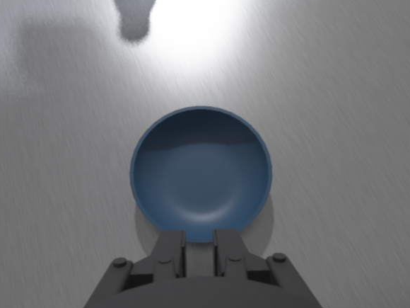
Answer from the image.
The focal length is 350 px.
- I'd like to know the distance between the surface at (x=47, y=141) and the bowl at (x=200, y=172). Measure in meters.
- Approx. 0.139 m.
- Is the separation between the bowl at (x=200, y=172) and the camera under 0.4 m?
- Yep.
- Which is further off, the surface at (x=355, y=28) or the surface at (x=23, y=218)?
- The surface at (x=355, y=28).
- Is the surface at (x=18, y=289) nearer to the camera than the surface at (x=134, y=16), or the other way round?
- The surface at (x=18, y=289).
